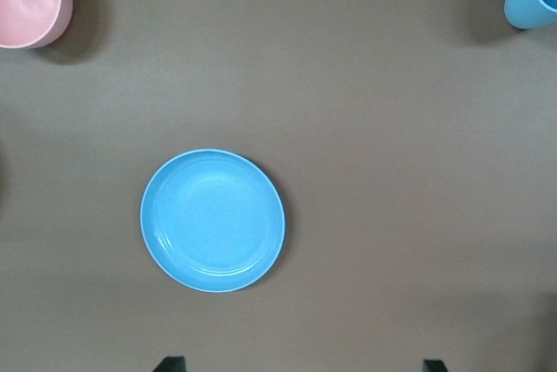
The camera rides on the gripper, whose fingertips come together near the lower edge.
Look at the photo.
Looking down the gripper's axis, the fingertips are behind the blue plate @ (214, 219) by 40.3 cm.
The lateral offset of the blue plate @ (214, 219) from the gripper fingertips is 15.4 cm left.
